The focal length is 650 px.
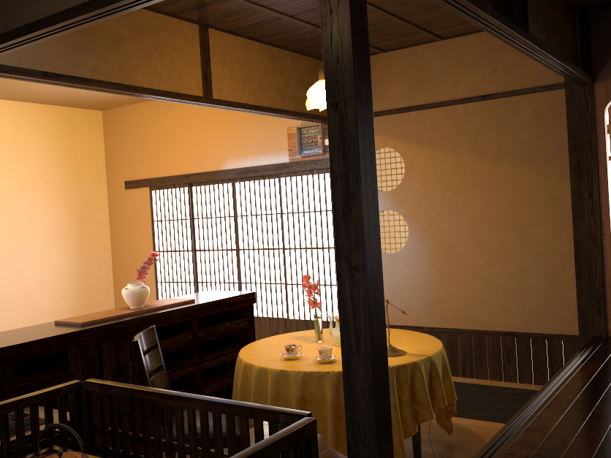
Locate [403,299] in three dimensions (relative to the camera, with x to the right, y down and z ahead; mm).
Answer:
(923, 664, 6181)

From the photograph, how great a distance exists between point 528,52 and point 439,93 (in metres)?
1.99

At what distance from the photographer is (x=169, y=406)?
2.42m

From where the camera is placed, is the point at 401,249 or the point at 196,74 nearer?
the point at 196,74

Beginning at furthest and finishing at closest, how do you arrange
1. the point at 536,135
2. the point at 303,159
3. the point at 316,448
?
the point at 303,159
the point at 536,135
the point at 316,448

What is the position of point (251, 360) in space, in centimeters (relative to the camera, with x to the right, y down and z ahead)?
(-33, 80, 395)

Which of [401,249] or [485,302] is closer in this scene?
[485,302]

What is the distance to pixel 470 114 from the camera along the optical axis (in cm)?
572

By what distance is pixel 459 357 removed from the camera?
19.4 feet

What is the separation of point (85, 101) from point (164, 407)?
6080 millimetres

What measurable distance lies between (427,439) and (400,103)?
3.09m

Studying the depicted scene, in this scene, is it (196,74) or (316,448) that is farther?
(196,74)

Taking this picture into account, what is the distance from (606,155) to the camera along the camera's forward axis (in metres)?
5.15

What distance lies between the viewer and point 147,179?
8.00 m

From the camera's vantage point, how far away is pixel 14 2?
2884mm

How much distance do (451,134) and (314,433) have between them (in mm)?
4290

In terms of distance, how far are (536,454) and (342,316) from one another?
58.5 inches

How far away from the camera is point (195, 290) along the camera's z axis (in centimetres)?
769

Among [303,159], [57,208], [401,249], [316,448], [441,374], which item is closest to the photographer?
[316,448]

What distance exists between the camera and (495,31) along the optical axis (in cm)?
336

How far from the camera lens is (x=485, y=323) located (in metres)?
5.76

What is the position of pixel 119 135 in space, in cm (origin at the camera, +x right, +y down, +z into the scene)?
(-240, -120, 826)

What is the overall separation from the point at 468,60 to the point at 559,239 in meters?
1.72
